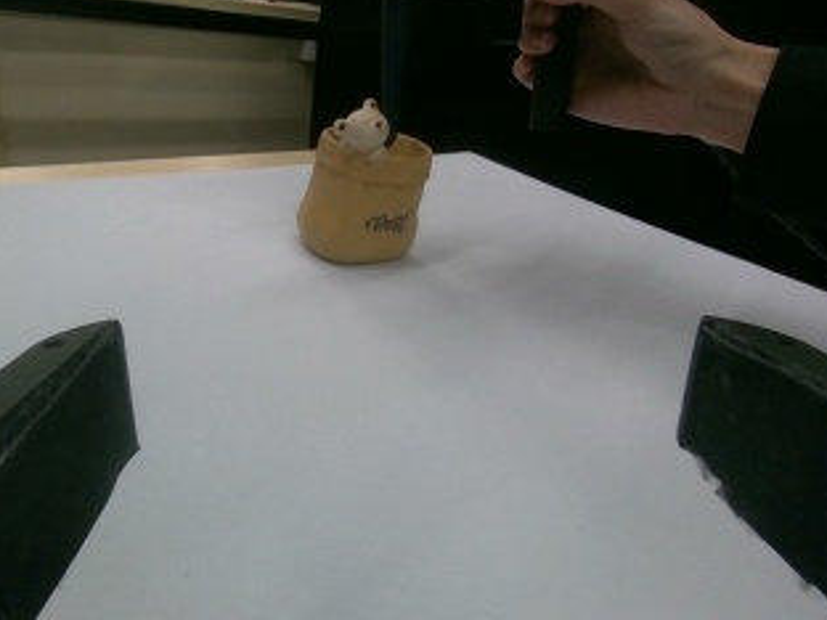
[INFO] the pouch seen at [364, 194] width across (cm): 7.1
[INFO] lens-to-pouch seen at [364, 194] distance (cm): 36.0
